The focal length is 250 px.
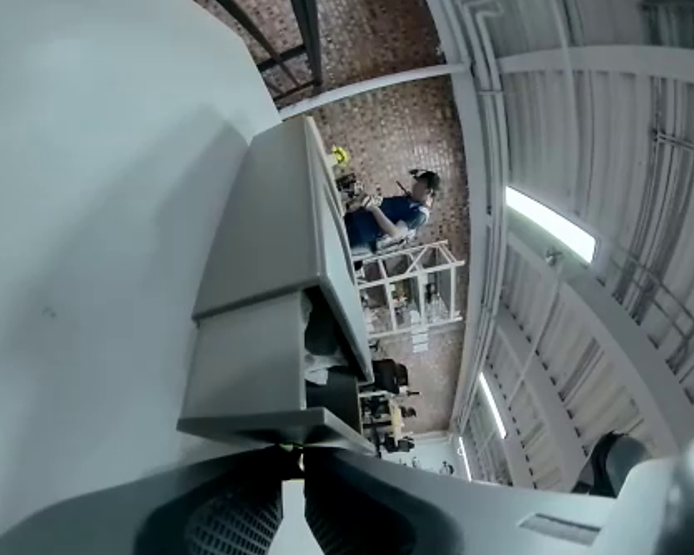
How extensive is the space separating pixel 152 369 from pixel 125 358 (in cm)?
1.2

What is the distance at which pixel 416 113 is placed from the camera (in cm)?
252.3

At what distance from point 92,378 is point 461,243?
3.654 m

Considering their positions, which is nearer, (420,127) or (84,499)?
(84,499)

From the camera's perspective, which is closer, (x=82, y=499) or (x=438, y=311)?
(x=82, y=499)

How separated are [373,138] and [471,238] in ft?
5.601

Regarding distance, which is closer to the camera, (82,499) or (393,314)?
(82,499)

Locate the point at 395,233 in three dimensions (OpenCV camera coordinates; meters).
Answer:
(0.341, -0.312, 1.827)

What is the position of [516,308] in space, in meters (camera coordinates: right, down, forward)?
(2.424, 0.344, 3.381)

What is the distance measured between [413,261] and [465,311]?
157.7 centimetres

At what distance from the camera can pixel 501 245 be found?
2834 millimetres

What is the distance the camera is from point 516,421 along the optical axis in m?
3.517

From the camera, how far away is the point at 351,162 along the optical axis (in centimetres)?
272.5

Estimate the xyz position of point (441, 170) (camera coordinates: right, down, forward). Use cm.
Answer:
(107.9, -121.6, 283.6)

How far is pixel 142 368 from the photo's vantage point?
0.068m

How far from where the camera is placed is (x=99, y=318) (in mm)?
58

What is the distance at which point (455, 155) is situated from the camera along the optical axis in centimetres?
276.1

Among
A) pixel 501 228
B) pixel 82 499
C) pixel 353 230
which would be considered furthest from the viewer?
pixel 501 228

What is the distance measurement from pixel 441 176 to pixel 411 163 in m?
0.383

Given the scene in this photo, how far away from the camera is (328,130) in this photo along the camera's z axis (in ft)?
8.328

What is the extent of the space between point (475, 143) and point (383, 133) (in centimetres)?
101.9

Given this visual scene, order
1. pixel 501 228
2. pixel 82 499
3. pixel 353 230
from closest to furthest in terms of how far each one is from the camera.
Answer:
pixel 82 499, pixel 353 230, pixel 501 228

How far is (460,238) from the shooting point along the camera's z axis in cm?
327.0
